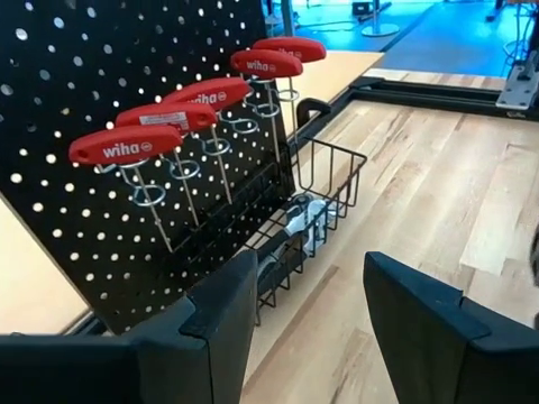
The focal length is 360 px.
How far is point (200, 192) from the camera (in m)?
0.392
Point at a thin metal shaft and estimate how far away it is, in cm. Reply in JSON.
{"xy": [140, 180], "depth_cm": 30.7}
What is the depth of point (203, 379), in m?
0.058
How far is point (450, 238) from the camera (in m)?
0.460
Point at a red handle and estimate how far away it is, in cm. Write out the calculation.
Position in the image: (122, 145)
Endpoints: (68, 152), (181, 138)
Size in pixels = √((181 - 68)² + (152 - 138)²) = 114 px
True size ≈ 7.9 cm
Distance = focal length × true size / size in pixels = 360 × 7.9 / 114 = 24.9 cm
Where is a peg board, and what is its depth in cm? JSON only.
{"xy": [35, 67], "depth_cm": 23.9}
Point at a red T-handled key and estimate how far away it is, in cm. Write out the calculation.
Position in the image: (267, 63)
Endpoints: (266, 49), (266, 77)
Size in pixels = 77 - 49 = 28 px
True size ≈ 2.6 cm
Distance = focal length × true size / size in pixels = 360 × 2.6 / 28 = 33.4 cm
